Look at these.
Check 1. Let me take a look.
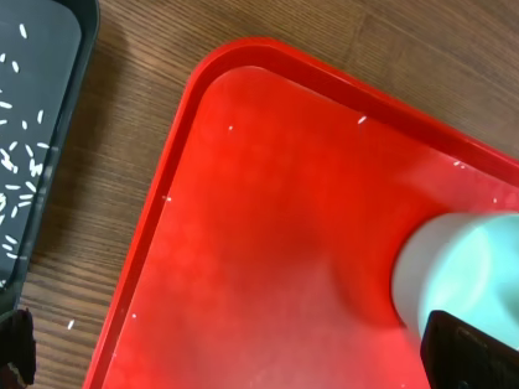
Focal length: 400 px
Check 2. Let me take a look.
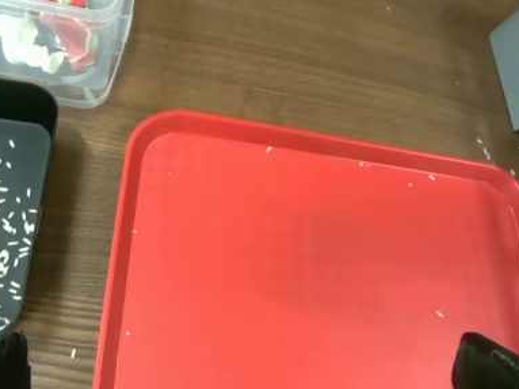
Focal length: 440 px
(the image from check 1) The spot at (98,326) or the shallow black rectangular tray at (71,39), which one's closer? the shallow black rectangular tray at (71,39)
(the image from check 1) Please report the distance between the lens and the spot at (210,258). 10.2in
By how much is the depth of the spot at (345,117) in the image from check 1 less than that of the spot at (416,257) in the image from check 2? 5.0in
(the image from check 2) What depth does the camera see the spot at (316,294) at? 14.2in
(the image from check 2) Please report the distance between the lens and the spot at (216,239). 14.0in
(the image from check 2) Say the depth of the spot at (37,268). 12.1in
